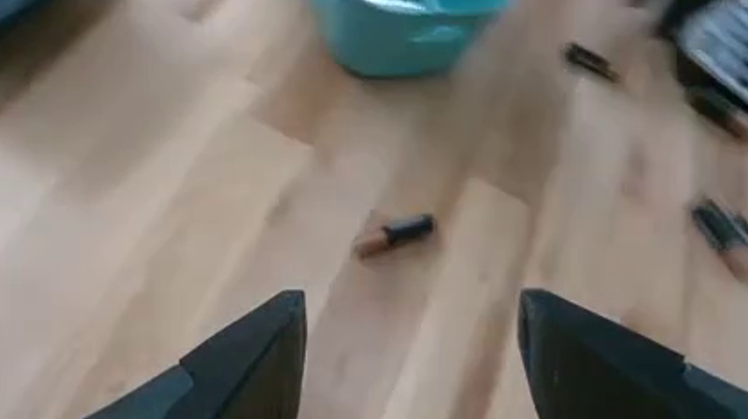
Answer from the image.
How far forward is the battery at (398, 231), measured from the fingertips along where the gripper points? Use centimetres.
16.9 cm
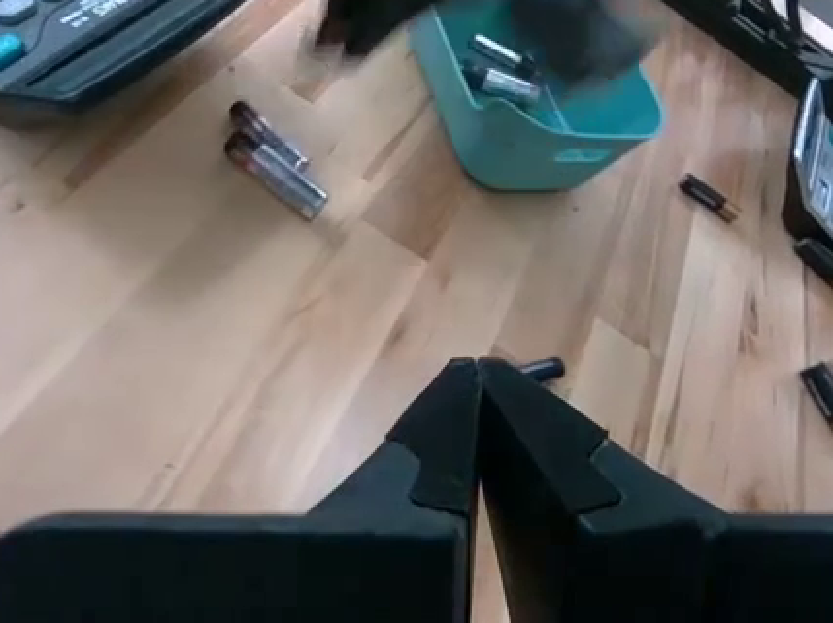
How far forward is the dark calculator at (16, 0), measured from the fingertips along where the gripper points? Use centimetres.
16.6 cm
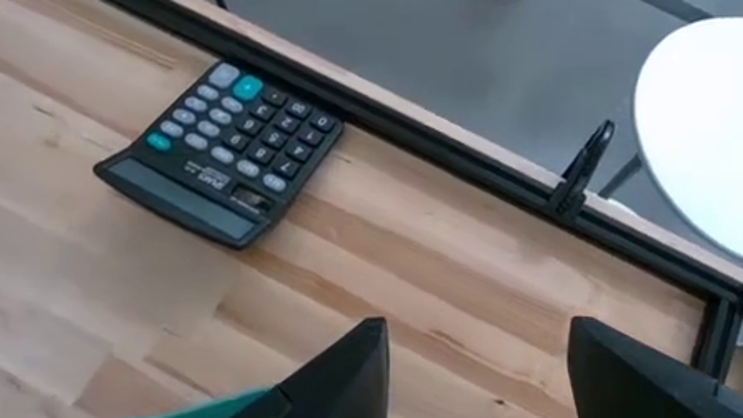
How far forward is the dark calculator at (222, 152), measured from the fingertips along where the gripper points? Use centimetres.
29.6 cm
